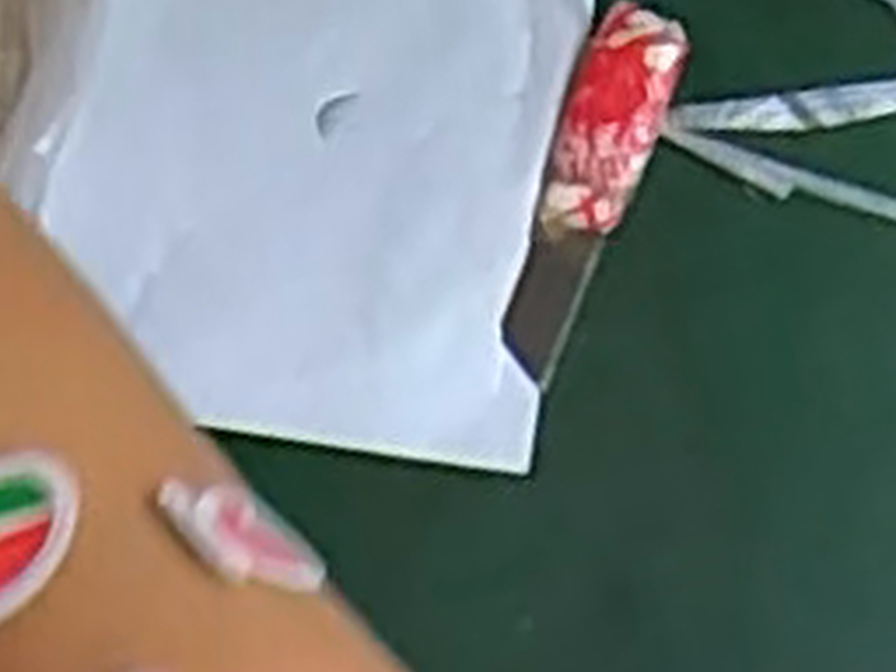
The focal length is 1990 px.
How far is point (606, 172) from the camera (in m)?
0.547
